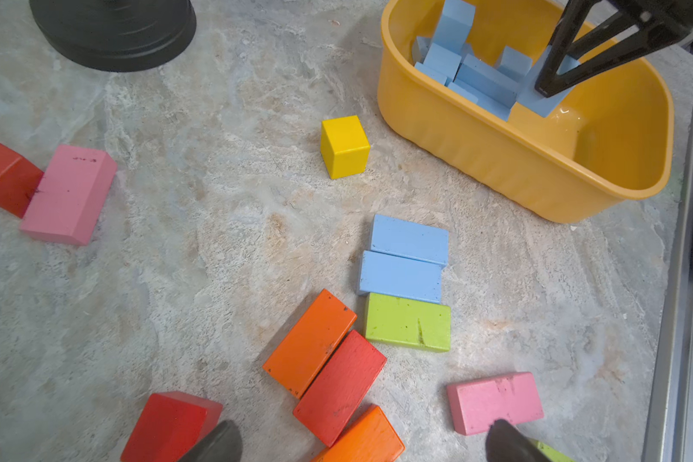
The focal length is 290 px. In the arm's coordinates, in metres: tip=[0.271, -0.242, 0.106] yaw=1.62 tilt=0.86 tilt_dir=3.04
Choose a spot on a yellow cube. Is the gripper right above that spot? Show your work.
Yellow cube: at (345, 145)
Going straight down, the gripper lands at: (343, 409)
Error right in the image ≈ -0.006 m
Error up in the image ≈ 0.160 m
Image right, in the arm's axes = (cos(yaw), sin(yaw)) = (cos(1.62), sin(1.62)) = (-0.049, 0.999)
Image up, in the arm's axes = (-sin(yaw), cos(yaw)) = (-0.999, -0.049)
Move = error right · image right + error up · image up = -0.006 · (-0.049, 0.999) + 0.160 · (-0.999, -0.049) = (-0.160, -0.014) m
Goal = tip + move = (0.271, -0.242) + (-0.160, -0.014) = (0.111, -0.256) m
Distance to move = √((-0.160)² + (-0.014)²) = 0.161 m
Lined up (within 0.02 m)? 0.161 ≥ 0.02, so no
